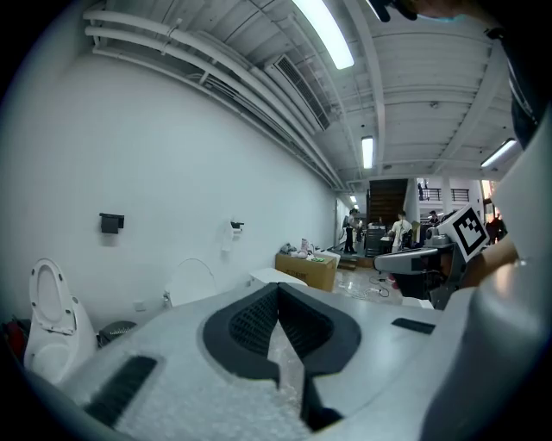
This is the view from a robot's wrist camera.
The depth of point <266, 197> is 1.88 metres.
Looking at point <330, 127> and point <390, 181>, the camera sits closer to point <330, 127>.
Of point <205, 281> and point <309, 220>, the shallower in depth is point <205, 281>.
The distance of point <309, 220> from point <282, 188> is about 1.23 metres.
Looking through the camera, point <380, 291> is about 1.81 metres away.
From the viewpoint of this photo, point <282, 188> is 2.19 metres away.
